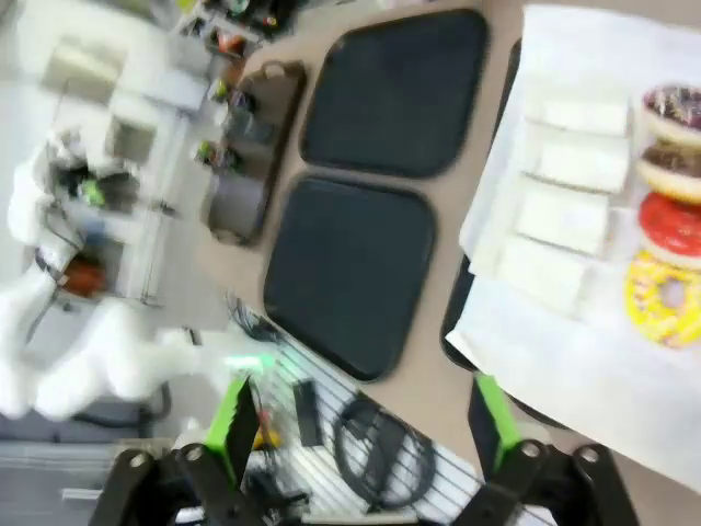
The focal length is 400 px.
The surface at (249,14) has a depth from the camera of 7.6 feet.
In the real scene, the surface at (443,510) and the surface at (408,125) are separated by 2.0 feet, point to point.
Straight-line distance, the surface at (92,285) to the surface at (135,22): 8.3 feet.
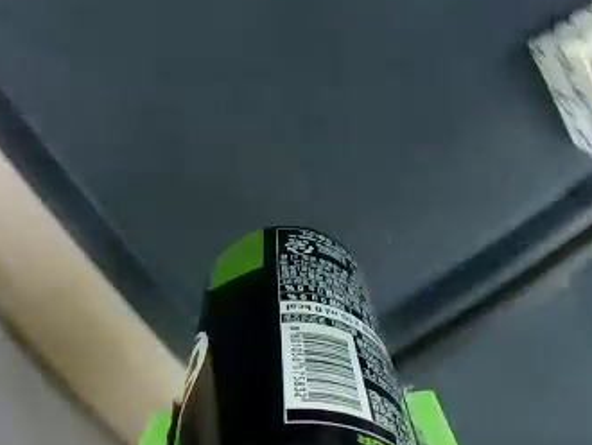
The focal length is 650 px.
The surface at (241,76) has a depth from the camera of 0.8 feet.
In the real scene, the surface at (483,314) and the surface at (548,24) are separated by 0.4 feet, point to point.
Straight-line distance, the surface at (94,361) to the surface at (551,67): 0.8 feet.
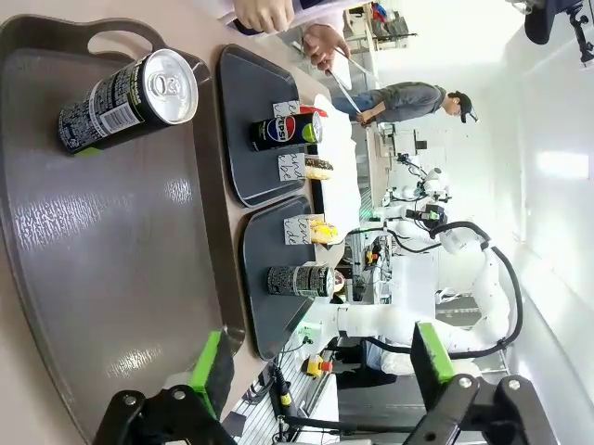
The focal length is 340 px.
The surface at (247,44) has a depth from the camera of 1.8 feet.
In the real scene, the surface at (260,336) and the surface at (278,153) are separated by 1.1 feet, point to point.
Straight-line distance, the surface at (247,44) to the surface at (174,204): 1.1 feet.
